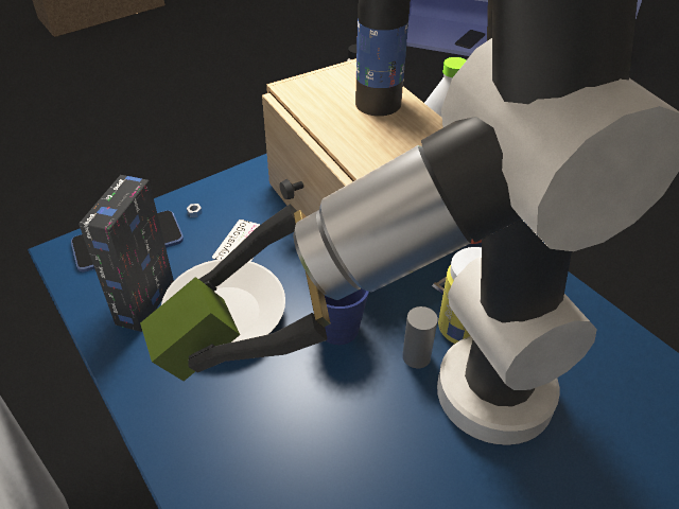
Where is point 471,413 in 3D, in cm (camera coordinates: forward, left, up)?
(68.3, -13.6, -16.4)

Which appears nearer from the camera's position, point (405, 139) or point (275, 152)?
point (405, 139)

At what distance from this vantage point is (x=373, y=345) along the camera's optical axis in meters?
0.787

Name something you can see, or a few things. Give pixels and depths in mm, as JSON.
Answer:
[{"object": "cylinder", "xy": [419, 336], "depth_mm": 723}, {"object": "box", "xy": [128, 250], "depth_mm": 724}, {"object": "block", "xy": [187, 327], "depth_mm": 446}]

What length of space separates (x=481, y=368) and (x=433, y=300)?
0.180m

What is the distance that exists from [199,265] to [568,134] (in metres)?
0.594

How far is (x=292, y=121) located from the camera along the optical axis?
0.843 meters

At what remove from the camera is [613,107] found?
1.101 feet

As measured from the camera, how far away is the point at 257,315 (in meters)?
0.812

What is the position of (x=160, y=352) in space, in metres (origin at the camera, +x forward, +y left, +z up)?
(0.446, 0.124, -0.068)

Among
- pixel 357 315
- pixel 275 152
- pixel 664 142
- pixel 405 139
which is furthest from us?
pixel 275 152

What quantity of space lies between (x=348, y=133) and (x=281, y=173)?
156 millimetres

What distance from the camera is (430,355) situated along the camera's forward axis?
75.8 cm

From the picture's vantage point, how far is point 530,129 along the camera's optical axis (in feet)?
1.169

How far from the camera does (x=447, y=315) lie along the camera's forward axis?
76.6cm

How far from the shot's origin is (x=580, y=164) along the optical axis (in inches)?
13.52

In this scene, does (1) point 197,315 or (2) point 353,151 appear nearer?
(1) point 197,315

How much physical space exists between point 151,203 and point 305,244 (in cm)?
39.5
